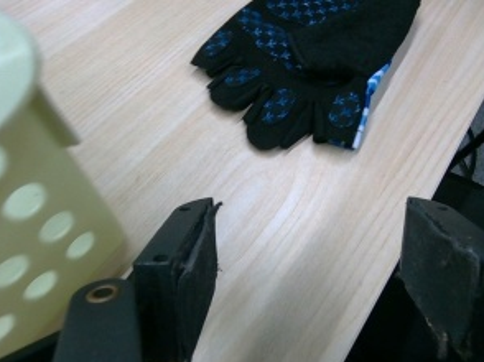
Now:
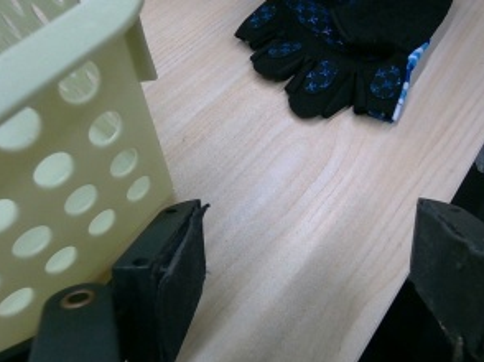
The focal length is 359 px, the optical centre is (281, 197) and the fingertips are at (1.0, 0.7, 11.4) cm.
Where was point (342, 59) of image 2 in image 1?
[301, 85]
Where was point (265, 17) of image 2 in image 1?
[221, 43]
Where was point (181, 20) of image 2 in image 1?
[137, 48]
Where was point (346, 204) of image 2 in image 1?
[306, 242]
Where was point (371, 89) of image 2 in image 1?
[329, 118]
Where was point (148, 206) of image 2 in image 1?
[95, 259]
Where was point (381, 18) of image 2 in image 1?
[339, 41]
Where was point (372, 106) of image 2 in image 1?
[331, 135]
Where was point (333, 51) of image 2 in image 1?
[292, 77]
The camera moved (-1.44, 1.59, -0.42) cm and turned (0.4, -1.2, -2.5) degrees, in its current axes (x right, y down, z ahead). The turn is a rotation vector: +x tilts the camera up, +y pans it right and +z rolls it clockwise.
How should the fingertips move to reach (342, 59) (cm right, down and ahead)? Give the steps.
Same point in image 1: (301, 85)
Lens distortion: small
Without the rotation = (301, 85) rotated by (-0.4, 1.2, 2.5) degrees = (313, 89)
Shift in y = 89 - 59 = 30 px
Pixels from centre = 89 - 197 = -108 px
Depth = (focal length * move down - pixels from centre * move ahead) / shift = (359 * 1.59 - (-108) * (-0.42)) / 30 = (570.81 - 45.36) / 30 = 525.45 / 30 = 17.5 cm
Right of the camera = (x - centre x) * depth / focal length = (342 - 281) * 17.5 / 359 = 3.0 cm
Down from the camera = (y - centre y) * depth / focal length = (59 - 197) * 17.5 / 359 = -6.7 cm
From the fingertips = (right, down, depth) - fingertips = (3.0, -6.7, 17.5) - (1.0, 0.7, 11.4) = (2.0, -7.4, 6.1) cm
Between the fingers? no
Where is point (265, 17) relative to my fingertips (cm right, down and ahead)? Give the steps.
Same point in image 1: (221, 43)
Lens distortion: small
Without the rotation = (221, 43) rotated by (-0.4, 1.2, 2.5) degrees = (236, 44)
Shift in x = 236 - 265 = -29 px
Pixels from centre = 236 - 281 = -45 px
Depth = (focal length * move right - pixels from centre * move ahead) / shift = (359 * (-1.44) - (-45) * (-0.42)) / (-29) = (-516.96 - 18.9) / (-29) = -535.86 / (-29) = 18.5 cm
Right of the camera = (x - centre x) * depth / focal length = (265 - 281) * 18.5 / 359 = -0.8 cm
Down from the camera = (y - centre y) * depth / focal length = (17 - 197) * 18.5 / 359 = -9.3 cm
From the fingertips = (right, down, depth) - fingertips = (-0.8, -9.3, 18.5) - (1.0, 0.7, 11.4) = (-1.8, -10.0, 7.1) cm
Between the fingers? no
